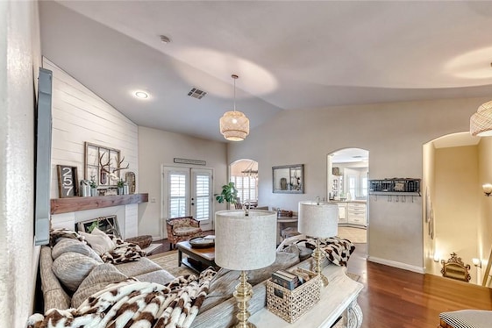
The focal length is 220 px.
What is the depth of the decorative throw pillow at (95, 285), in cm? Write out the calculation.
Opposite edges: (70, 306), (126, 276)
True span ≈ 38.0 cm
Span in the image = √((126 - 70)² + (306 - 276)²) = 64 px
Depth = focal length × true span / span in the image = 220 × 38.0 / 64 = 130.6 cm
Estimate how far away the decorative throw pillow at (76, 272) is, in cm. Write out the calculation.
Opposite edges: (94, 258), (66, 288)
True span ≈ 26.2 cm
Span in the image = √((94 - 66)² + (288 - 258)²) = 41 px
Depth = focal length × true span / span in the image = 220 × 26.2 / 41 = 140.6 cm
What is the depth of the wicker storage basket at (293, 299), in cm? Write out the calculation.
Opposite edges: (265, 295), (321, 295)
True span ≈ 30.9 cm
Span in the image = 321 - 265 = 56 px
Depth = focal length × true span / span in the image = 220 × 30.9 / 56 = 121.4 cm
